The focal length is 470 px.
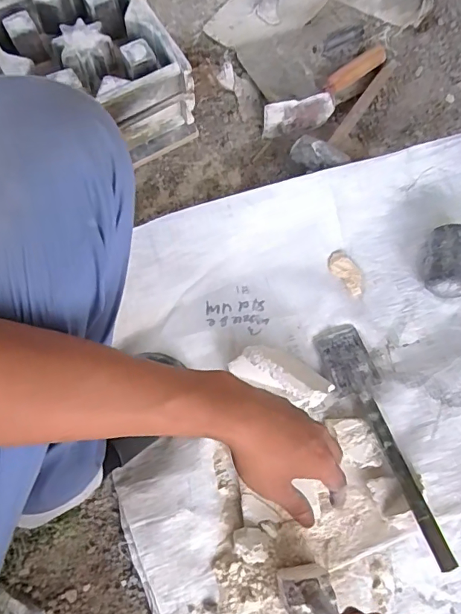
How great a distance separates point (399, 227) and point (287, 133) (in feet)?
0.796

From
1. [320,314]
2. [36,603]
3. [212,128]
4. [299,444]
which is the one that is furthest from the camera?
[212,128]

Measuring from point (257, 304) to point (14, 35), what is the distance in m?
0.511

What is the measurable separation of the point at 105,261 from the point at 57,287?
0.130ft

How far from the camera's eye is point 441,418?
0.656m

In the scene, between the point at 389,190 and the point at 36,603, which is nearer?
the point at 36,603

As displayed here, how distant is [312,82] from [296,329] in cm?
43.6

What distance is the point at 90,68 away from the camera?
2.245 feet

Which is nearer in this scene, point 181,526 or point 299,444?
point 299,444

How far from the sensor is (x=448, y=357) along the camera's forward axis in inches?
27.14

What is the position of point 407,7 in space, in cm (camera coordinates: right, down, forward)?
(33.6, -56.8, 89.9)

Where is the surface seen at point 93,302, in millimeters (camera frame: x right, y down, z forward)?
(-104, -3, 361)

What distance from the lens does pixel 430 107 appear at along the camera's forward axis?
829mm

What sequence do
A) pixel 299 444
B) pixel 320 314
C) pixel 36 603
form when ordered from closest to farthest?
pixel 299 444 → pixel 36 603 → pixel 320 314

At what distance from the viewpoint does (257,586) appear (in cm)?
59.5

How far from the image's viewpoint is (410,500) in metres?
0.591

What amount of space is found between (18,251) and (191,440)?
15.78 inches

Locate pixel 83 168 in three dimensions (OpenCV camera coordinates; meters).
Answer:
(-0.095, -0.090, 0.308)

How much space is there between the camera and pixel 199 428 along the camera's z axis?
1.132 feet

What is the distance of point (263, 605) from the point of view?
58.8cm

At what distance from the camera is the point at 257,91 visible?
2.683 ft

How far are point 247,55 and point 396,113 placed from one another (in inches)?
11.05

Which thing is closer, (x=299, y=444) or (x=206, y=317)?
(x=299, y=444)
